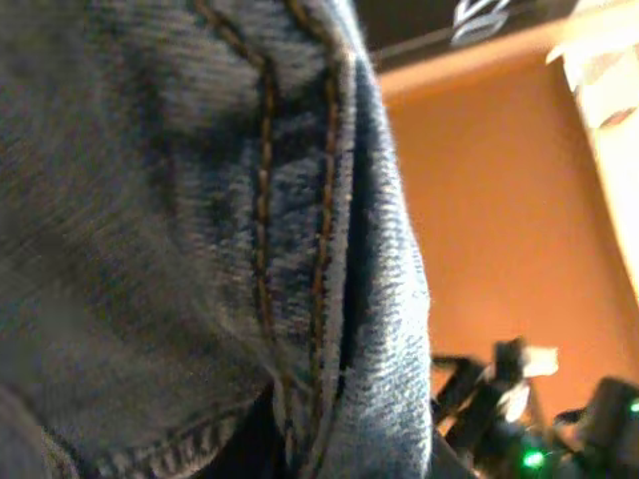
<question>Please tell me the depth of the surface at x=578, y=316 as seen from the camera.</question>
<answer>I'd estimate 660 mm.</answer>
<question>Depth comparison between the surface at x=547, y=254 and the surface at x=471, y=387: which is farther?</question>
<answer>The surface at x=547, y=254 is the farther one.</answer>
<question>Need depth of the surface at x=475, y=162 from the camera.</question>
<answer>The depth is 717 mm.</answer>
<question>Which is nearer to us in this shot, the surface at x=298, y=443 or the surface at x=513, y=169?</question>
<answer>It's the surface at x=298, y=443.</answer>
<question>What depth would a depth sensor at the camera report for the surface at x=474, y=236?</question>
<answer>Its depth is about 722 mm.</answer>
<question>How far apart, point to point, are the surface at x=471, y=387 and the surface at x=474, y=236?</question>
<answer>I'd say 418 mm.</answer>
